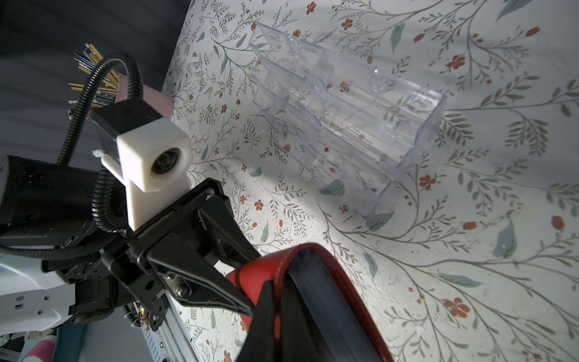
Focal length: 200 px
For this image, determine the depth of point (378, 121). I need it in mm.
Estimated at 233 millimetres.

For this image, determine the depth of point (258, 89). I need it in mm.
Estimated at 349 millimetres.

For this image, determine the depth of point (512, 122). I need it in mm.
Estimated at 173 millimetres.

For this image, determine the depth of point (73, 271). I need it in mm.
Estimated at 202 millimetres.

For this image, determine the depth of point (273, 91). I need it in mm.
Estimated at 327 millimetres.

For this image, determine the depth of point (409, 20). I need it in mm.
Estimated at 227 millimetres.

